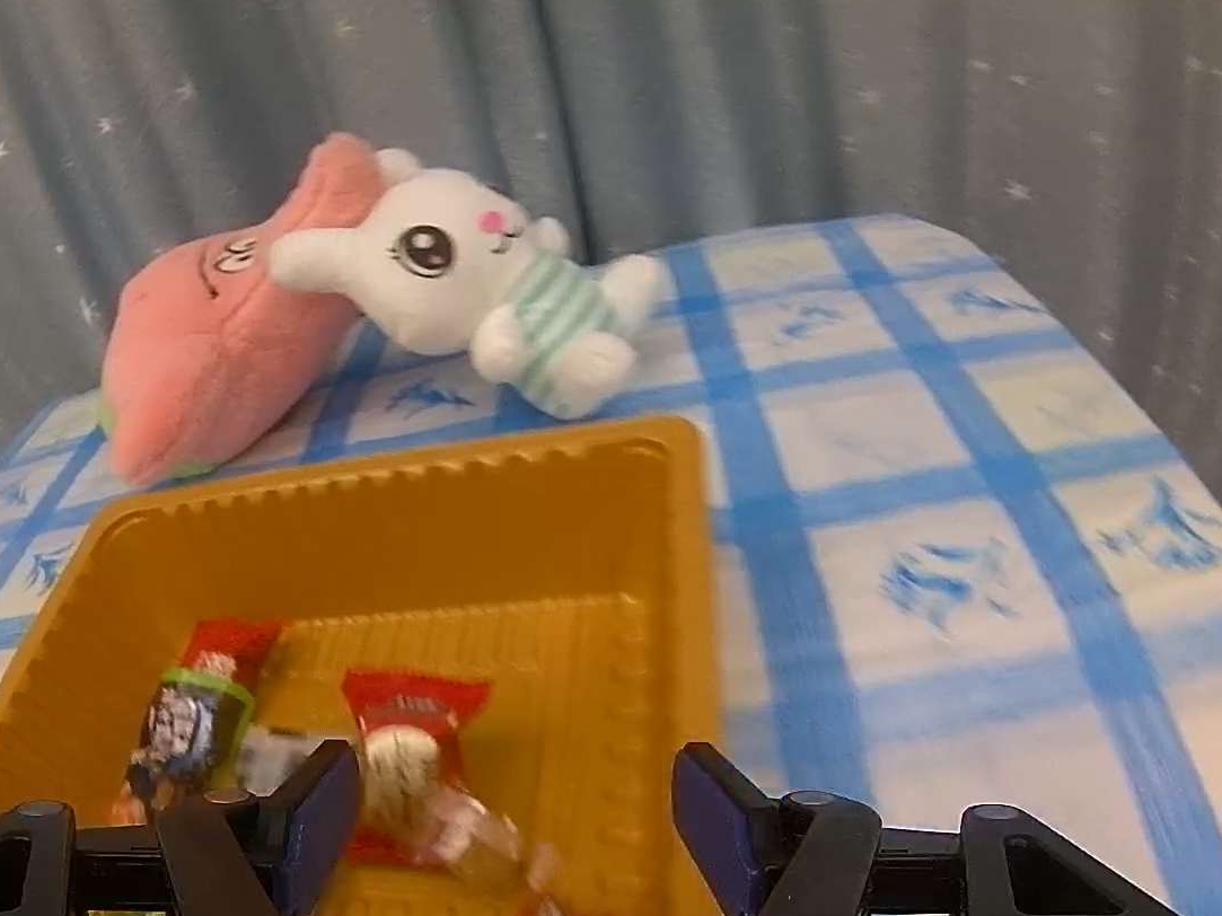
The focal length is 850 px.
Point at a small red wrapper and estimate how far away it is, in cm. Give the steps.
Position in the image: (407, 715)
Edges: (401, 863), (417, 673)
Apparent size = sqrt((417 - 401)^2 + (863 - 673)^2) = 191 px
Physical size ≈ 6.3 cm
Depth = focal length * physical size / apparent size = 850 * 6.3 / 191 = 28.0 cm
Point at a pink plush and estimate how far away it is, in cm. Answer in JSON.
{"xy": [213, 349], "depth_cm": 43.9}
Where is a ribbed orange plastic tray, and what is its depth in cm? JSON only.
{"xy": [533, 563], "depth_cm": 33.4}
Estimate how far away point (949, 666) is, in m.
0.273
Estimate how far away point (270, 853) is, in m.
0.090
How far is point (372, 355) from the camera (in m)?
0.581
